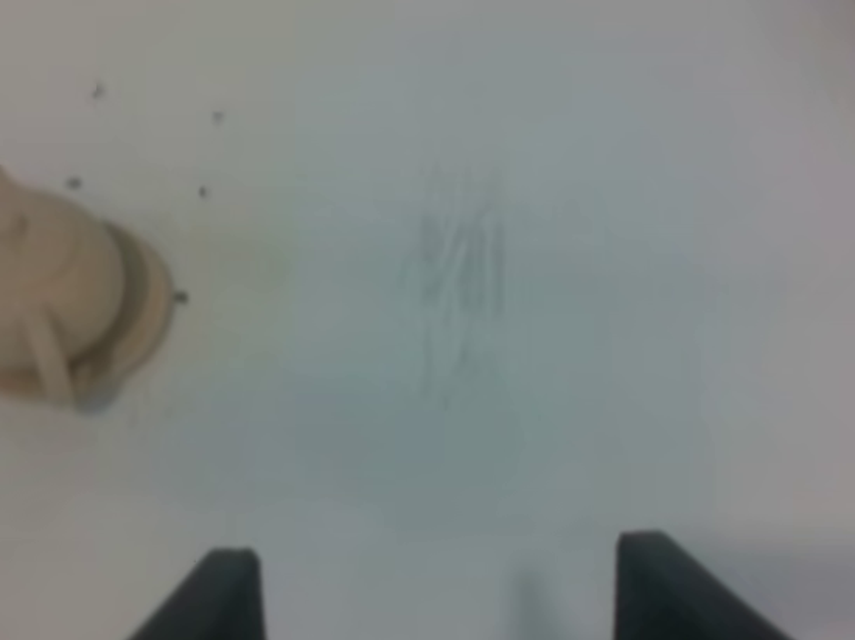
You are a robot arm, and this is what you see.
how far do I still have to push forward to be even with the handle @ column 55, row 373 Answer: The handle @ column 55, row 373: 0.272 metres.
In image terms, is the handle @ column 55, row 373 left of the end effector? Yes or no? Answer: Yes
